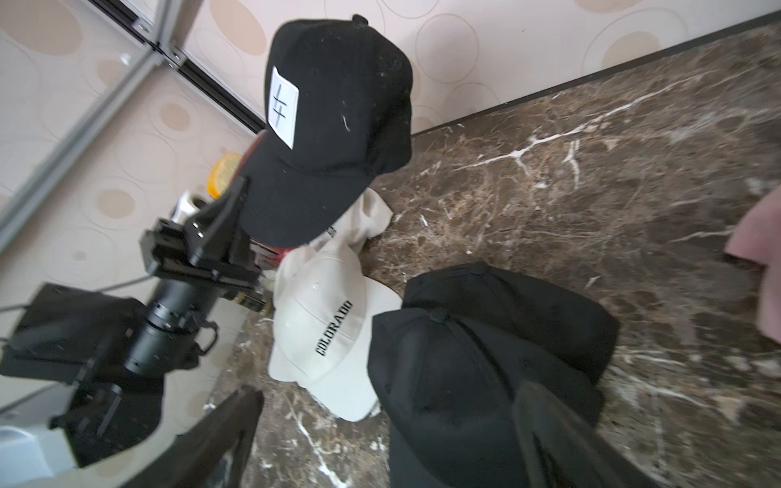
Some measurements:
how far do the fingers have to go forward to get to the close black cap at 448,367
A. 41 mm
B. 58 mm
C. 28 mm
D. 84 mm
D
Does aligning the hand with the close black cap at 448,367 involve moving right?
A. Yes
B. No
A
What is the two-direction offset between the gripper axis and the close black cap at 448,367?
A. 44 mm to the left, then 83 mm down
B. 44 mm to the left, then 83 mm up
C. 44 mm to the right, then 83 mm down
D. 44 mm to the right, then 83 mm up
C
